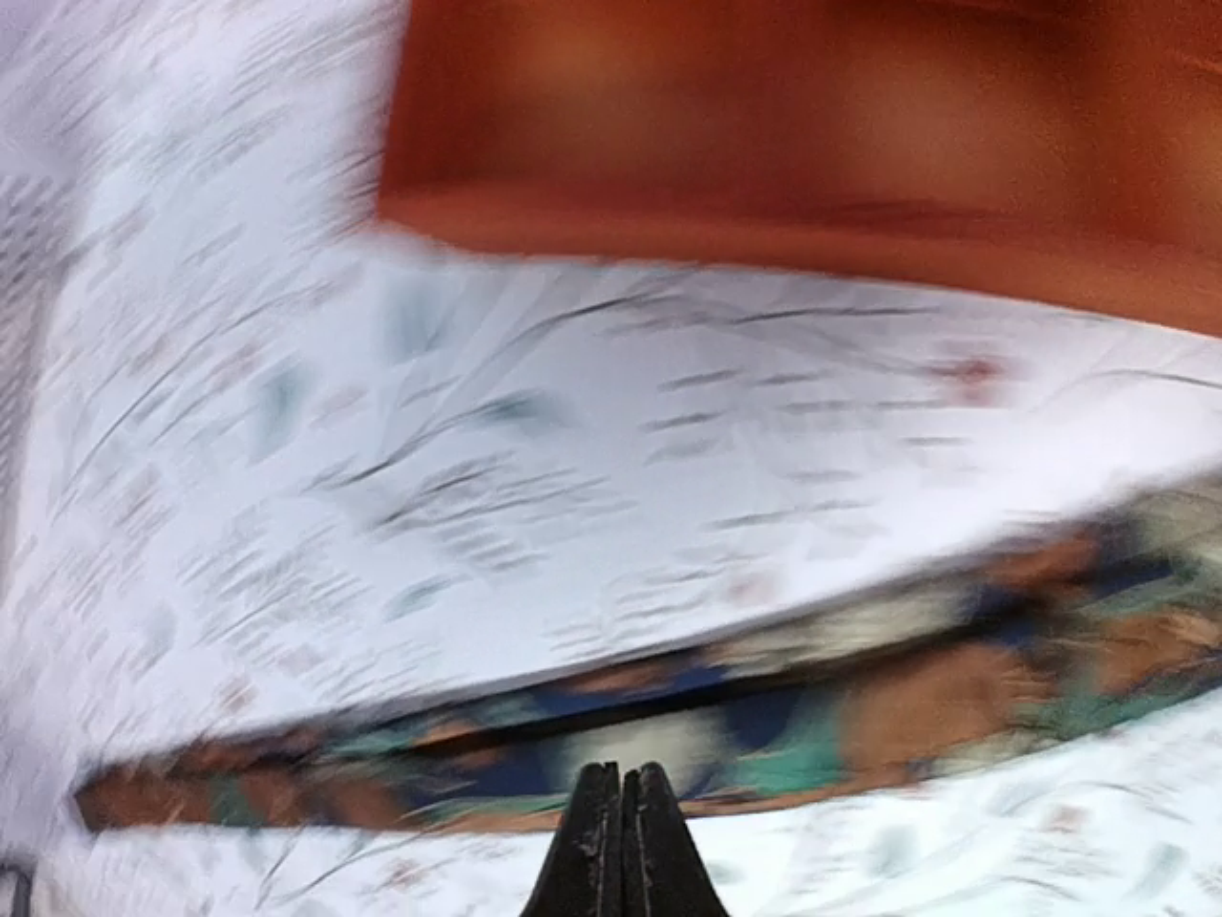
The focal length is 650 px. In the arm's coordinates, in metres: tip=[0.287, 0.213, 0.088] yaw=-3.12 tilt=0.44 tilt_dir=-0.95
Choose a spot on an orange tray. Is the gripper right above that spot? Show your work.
Orange tray: at (1012, 148)
Spot straight below the gripper: (697, 624)
Gap right in the picture ≈ 0.089 m
Gap up in the picture ≈ 0.125 m
Picture right, in the arm's axes = (cos(yaw), sin(yaw)) = (cos(-3.12), sin(-3.12)) = (-1.000, -0.022)
Picture up, in the arm's axes = (-sin(yaw), cos(yaw)) = (0.022, -1.000)
Move = gap right × picture right + gap up × picture up = 0.089 × (-1.000, -0.022) + 0.125 × (0.022, -1.000) = (-0.086, -0.127) m
Target = tip + move = (0.287, 0.213) + (-0.086, -0.127) = (0.201, 0.086) m
Distance to move = √((-0.086)² + (-0.127)²) = 0.153 m
Lined up (within 0.02 m)? 0.153 ≥ 0.02, so no
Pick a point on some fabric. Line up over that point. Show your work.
Fabric: at (1093, 629)
Spot straight below the gripper: (697, 624)
Gap right in the picture ≈ 0.108 m
Gap up in the picture ≈ 0.001 m
Picture right, in the arm's axes = (cos(yaw), sin(yaw)) = (cos(-3.12), sin(-3.12)) = (-1.000, -0.022)
Picture up, in the arm's axes = (-sin(yaw), cos(yaw)) = (0.022, -1.000)
Move = gap right × picture right + gap up × picture up = 0.108 × (-1.000, -0.022) + 0.001 × (0.022, -1.000) = (-0.108, -0.003) m
Target = tip + move = (0.287, 0.213) + (-0.108, -0.003) = (0.179, 0.210) m
Distance to move = √((-0.108)² + (-0.003)²) = 0.108 m
Lined up to begin with (within 0.02 m)? 0.108 ≥ 0.02, so no
